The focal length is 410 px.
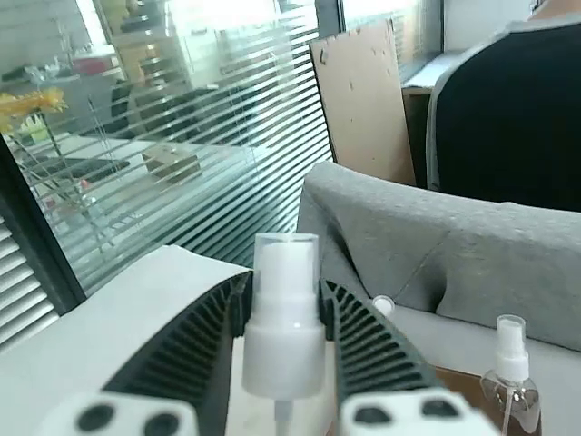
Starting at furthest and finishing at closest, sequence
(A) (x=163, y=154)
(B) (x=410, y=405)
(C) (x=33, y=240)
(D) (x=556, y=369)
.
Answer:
(A) (x=163, y=154) → (C) (x=33, y=240) → (D) (x=556, y=369) → (B) (x=410, y=405)

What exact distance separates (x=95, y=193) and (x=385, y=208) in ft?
1.822

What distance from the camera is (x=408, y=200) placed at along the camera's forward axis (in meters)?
0.476

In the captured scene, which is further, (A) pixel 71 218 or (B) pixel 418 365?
(A) pixel 71 218

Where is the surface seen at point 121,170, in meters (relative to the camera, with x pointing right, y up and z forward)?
(-0.346, 0.094, 0.801)

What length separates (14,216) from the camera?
1.979ft

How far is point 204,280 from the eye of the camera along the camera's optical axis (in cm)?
66.0

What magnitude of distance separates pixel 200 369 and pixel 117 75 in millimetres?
808

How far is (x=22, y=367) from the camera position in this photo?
0.555m

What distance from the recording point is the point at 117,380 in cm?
8.2

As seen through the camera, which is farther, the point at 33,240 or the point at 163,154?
the point at 163,154

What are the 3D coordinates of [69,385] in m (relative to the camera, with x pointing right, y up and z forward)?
(-0.287, -0.210, 0.515)

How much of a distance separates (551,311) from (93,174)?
0.743 m

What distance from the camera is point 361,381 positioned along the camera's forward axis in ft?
0.286

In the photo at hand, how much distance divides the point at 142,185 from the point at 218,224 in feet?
0.750

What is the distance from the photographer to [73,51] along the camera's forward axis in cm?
70.1

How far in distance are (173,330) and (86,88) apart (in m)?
0.763

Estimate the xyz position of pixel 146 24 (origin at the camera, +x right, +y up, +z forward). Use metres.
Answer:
(-0.297, 0.380, 0.803)

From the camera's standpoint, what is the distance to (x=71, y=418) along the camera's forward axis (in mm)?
70

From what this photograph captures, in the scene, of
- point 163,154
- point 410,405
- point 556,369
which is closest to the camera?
point 410,405

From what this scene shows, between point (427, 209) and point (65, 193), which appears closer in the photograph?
point (427, 209)

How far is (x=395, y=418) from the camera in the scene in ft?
0.237

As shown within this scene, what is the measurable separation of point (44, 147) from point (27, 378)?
36.5 centimetres
